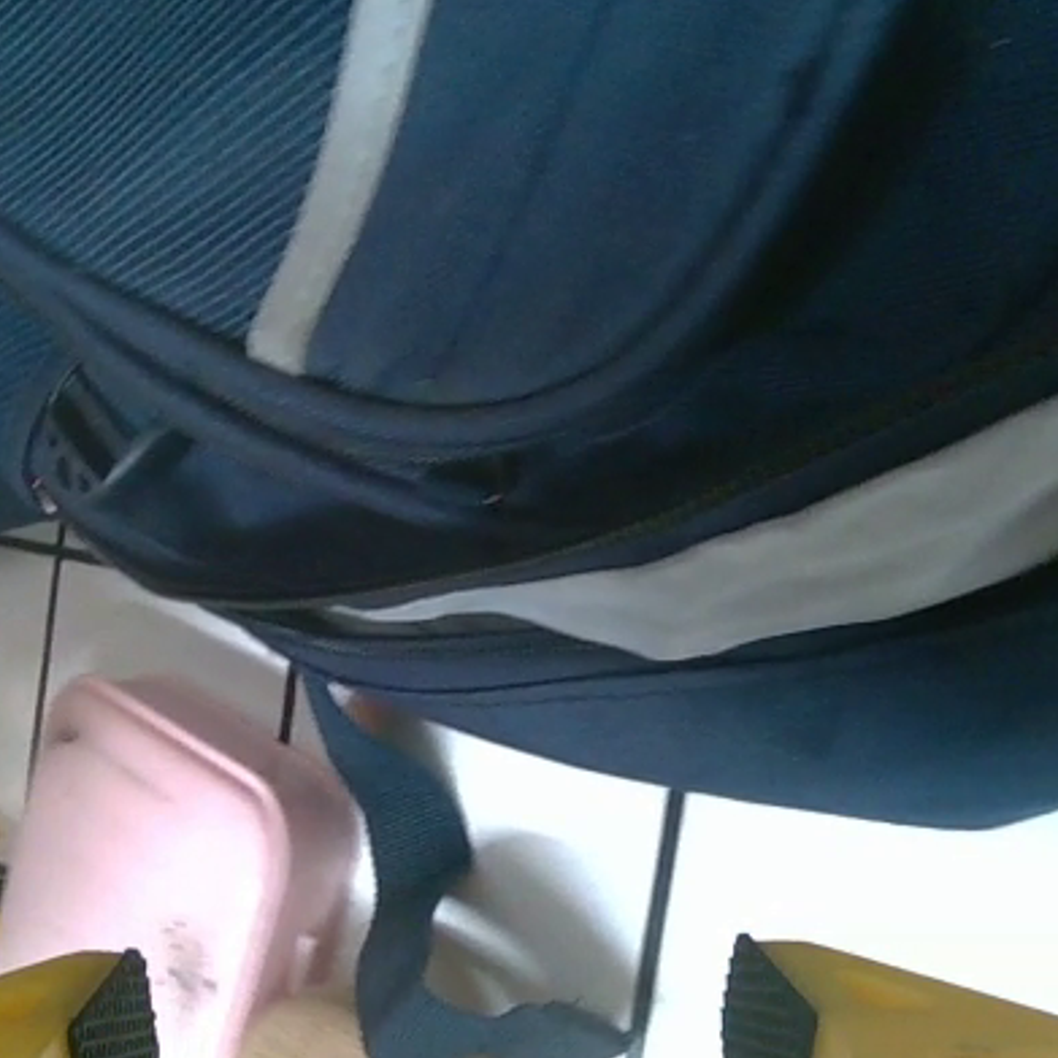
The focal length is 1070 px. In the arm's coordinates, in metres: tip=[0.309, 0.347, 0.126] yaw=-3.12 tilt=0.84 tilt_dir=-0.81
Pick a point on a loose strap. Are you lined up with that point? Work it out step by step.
Loose strap: pixel (415, 951)
Where the gripper would land if lowered straight down: (832, 867)
Offset right in the picture ≈ -0.075 m
Offset up in the picture ≈ -0.017 m
Picture right, in the arm's axes = (cos(yaw), sin(yaw)) = (cos(-3.12), sin(-3.12)) = (-1.000, -0.022)
Picture up, in the arm's axes = (-sin(yaw), cos(yaw)) = (0.022, -1.000)
Move = offset right × picture right + offset up × picture up = -0.075 × (-1.000, -0.022) + (-0.017) × (0.022, -1.000) = (0.075, 0.019) m
Goal = tip + move = (0.309, 0.347) + (0.075, 0.019) = (0.384, 0.366) m
Distance to move = √(0.075² + 0.019²) = 0.077 m
Lined up (within 0.02 m)? 0.077 ≥ 0.02, so no
